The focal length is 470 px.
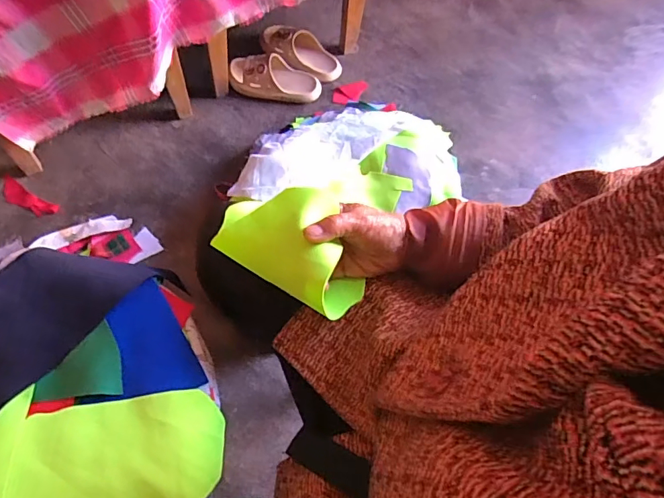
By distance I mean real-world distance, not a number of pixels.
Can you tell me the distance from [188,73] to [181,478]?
951mm

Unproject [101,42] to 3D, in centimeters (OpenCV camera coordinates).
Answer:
(-38.7, -34.5, 75.9)

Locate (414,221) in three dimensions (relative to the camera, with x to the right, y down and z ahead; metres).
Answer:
(0.076, -0.026, 0.443)

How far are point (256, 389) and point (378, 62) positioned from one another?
0.835m

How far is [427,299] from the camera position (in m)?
0.456

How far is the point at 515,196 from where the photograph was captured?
1044 mm

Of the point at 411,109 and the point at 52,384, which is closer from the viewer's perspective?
the point at 52,384

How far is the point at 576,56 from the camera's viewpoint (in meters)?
1.266

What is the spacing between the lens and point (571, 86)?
1.213 metres

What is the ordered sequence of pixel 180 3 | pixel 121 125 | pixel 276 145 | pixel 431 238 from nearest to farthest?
pixel 431 238
pixel 180 3
pixel 276 145
pixel 121 125

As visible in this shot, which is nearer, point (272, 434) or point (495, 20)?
point (272, 434)

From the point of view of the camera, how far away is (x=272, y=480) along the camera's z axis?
77.8 centimetres

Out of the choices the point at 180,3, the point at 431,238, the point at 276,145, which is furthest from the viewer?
the point at 276,145

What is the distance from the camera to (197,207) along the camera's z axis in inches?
37.41

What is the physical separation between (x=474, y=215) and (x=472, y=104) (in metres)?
0.799

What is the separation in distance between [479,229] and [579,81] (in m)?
0.999

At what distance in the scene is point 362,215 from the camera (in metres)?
0.419

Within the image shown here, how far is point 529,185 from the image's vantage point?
1.070 meters

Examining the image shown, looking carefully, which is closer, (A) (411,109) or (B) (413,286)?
(B) (413,286)

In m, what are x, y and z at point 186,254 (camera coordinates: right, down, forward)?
(-0.290, 0.011, 0.917)

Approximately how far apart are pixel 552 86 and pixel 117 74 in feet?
3.329

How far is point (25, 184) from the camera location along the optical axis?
933 millimetres

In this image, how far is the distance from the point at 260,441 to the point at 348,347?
44.2cm
